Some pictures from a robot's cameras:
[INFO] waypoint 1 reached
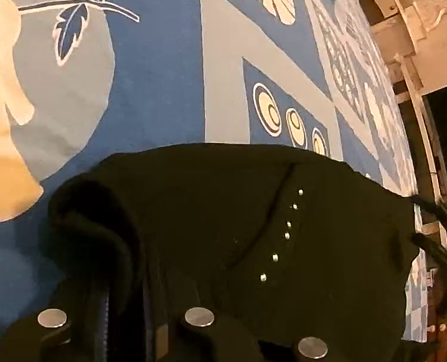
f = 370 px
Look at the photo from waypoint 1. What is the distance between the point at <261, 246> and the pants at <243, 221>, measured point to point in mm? Approx. 16 mm
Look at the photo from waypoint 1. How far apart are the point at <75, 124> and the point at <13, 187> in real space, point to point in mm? Approx. 31 mm
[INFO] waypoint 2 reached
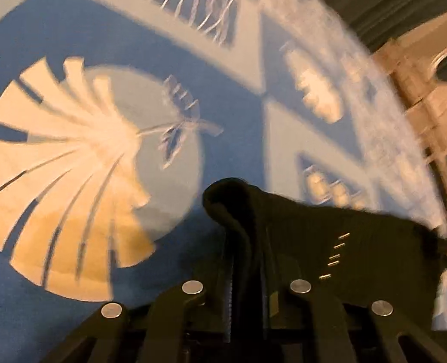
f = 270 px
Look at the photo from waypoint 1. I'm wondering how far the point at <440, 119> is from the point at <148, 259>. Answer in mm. Approx. 2410 mm
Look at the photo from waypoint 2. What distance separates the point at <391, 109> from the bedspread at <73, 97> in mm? Approx. 1078 mm
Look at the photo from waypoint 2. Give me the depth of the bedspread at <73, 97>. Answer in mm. Approx. 117 mm
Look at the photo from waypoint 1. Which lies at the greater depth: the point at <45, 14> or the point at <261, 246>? The point at <261, 246>
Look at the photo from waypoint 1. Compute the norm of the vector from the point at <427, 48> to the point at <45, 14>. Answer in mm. Approx. 2921 mm
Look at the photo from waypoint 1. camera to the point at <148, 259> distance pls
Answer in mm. Approx. 100 mm
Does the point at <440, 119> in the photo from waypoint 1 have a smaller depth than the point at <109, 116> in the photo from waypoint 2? No
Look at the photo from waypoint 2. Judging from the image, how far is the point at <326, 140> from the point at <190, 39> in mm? Approx. 186 mm
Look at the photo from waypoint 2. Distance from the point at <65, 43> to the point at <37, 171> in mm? Approx. 85 mm
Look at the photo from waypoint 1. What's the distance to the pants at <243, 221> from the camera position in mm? Approx. 164 mm
